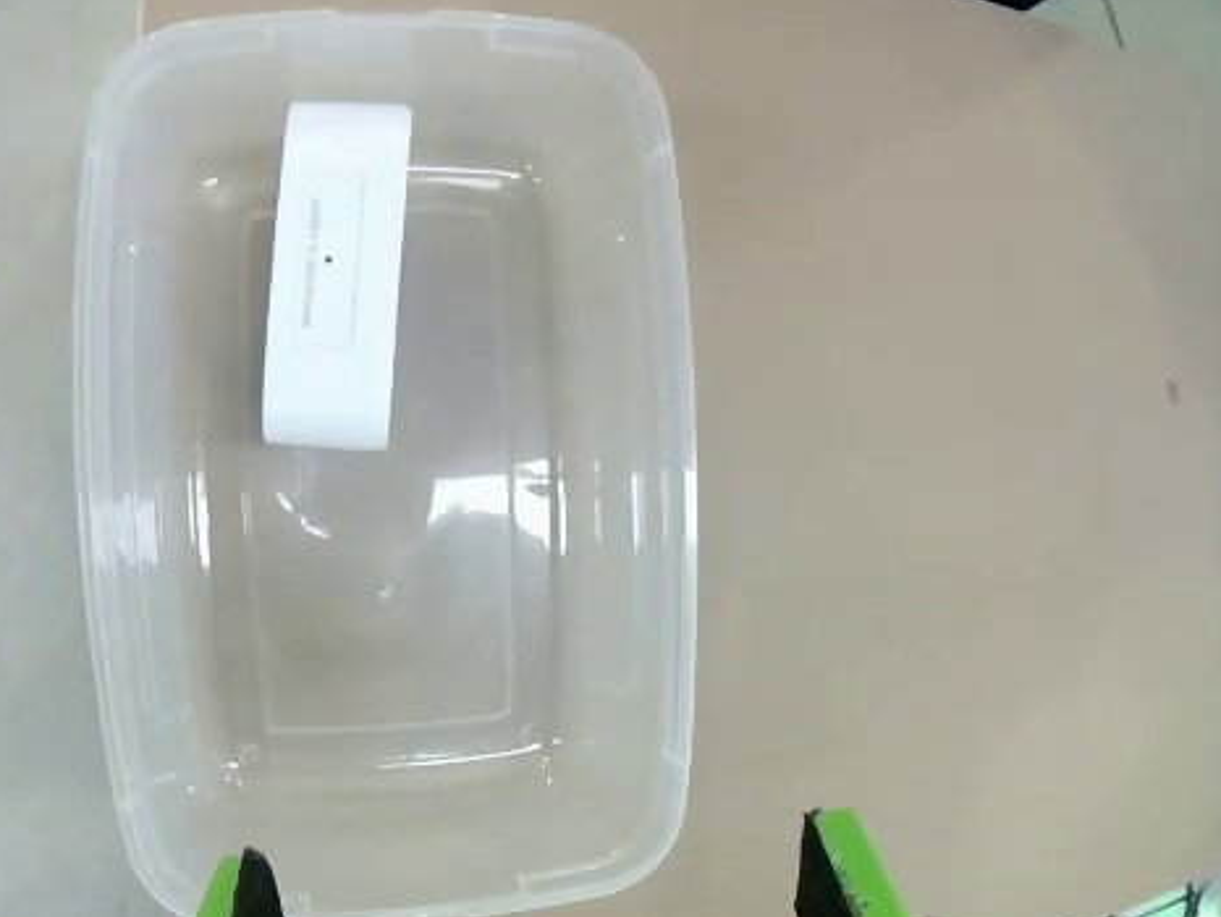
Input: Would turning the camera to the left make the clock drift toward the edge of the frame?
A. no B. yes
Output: A.
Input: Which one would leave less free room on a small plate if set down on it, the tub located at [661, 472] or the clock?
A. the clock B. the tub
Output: B.
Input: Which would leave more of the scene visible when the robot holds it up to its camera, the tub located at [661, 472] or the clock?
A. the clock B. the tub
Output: A.
